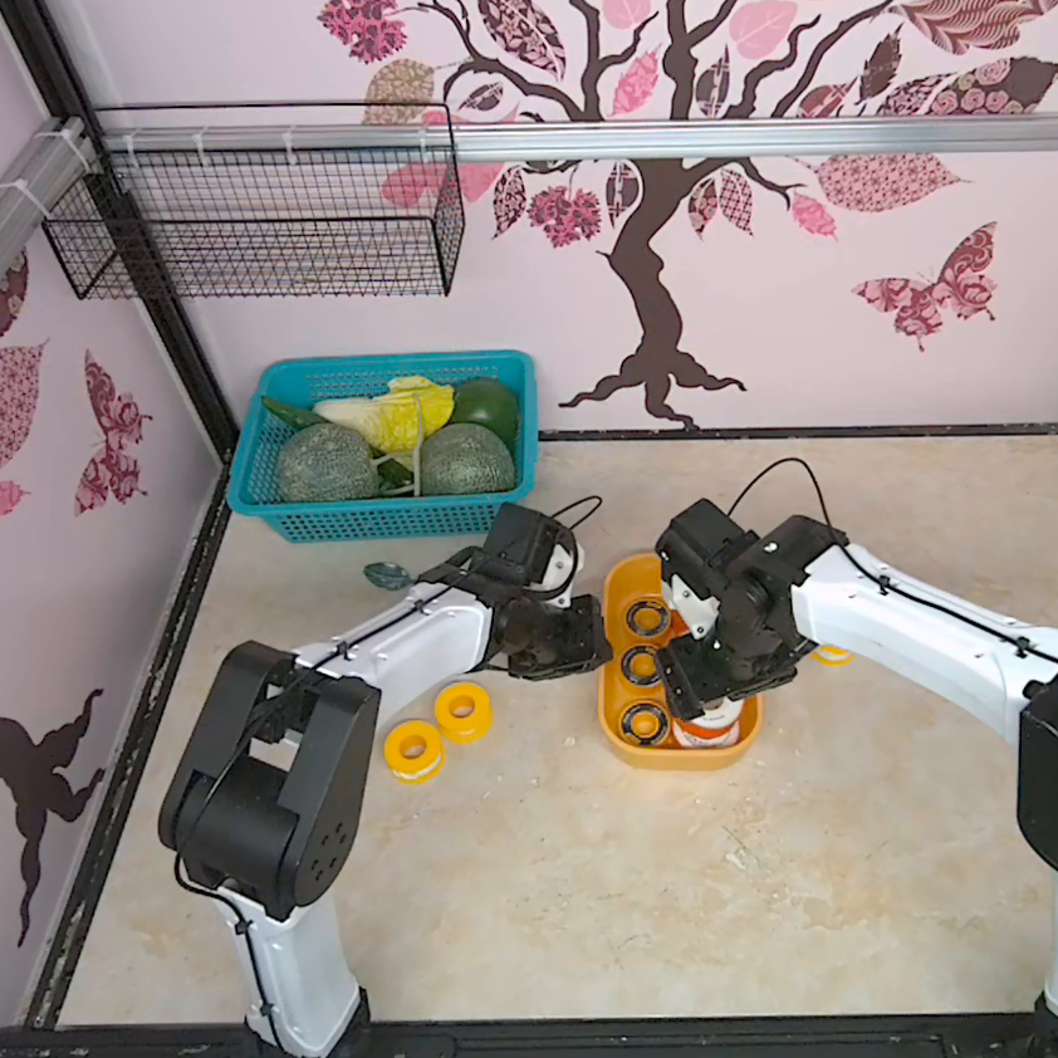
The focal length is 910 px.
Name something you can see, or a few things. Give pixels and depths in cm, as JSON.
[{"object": "yellow tape roll", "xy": [465, 713], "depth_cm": 95.9}, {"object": "yellow white cabbage toy", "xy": [395, 422], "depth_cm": 113.1}, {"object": "teal plastic basket", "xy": [261, 503], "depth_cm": 108.7}, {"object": "dark green avocado", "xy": [489, 401], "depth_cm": 115.8}, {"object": "yellow tape roll", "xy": [414, 753], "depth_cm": 93.3}]
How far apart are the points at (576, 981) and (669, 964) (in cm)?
8.4
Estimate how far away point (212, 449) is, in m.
1.244
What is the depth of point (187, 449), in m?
1.195
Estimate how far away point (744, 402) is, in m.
1.243
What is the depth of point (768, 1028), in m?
0.785
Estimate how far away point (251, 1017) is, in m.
0.630
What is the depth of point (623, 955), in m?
0.821
